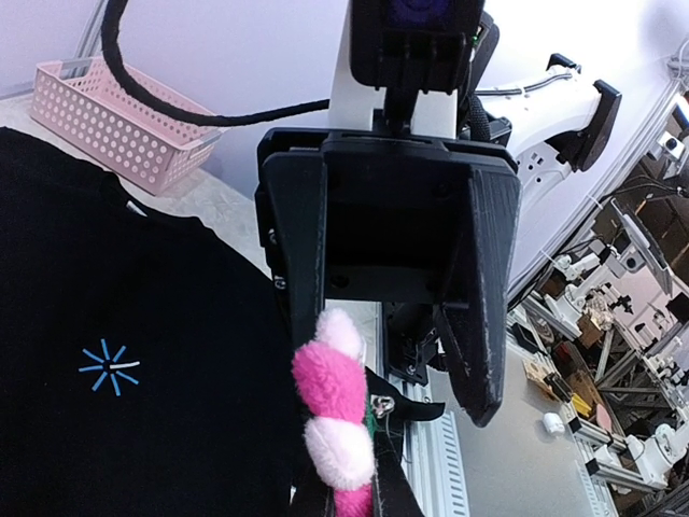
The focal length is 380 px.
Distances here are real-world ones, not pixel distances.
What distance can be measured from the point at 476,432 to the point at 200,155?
579mm

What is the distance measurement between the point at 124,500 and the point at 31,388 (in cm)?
10.5

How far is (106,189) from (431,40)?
1.443 ft

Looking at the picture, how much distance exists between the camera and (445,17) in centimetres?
8.5

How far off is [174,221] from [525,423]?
63.2 centimetres

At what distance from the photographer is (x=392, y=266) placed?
144 mm

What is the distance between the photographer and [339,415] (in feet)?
0.22

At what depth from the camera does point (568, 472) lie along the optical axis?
51.4 centimetres

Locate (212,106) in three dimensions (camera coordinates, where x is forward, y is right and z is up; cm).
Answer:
(63.0, -24.3, 27.9)

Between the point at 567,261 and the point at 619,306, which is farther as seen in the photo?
the point at 619,306

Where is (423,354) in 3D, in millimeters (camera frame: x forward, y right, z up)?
(520, 110, -135)

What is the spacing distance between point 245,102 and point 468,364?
0.65 metres

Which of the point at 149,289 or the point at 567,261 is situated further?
the point at 567,261

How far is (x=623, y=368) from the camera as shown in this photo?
282.8 centimetres

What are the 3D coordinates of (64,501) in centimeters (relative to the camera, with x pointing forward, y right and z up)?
(15.9, -17.9, -15.4)

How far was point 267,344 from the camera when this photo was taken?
39.1cm

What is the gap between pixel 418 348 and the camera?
512 mm

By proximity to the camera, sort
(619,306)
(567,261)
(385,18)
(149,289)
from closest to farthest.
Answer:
1. (385,18)
2. (149,289)
3. (567,261)
4. (619,306)

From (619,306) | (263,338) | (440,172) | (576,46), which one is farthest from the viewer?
(619,306)

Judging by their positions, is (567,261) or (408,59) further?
(567,261)

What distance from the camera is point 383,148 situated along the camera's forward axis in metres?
0.12

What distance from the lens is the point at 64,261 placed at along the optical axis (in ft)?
0.97

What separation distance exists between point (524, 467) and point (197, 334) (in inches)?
19.12
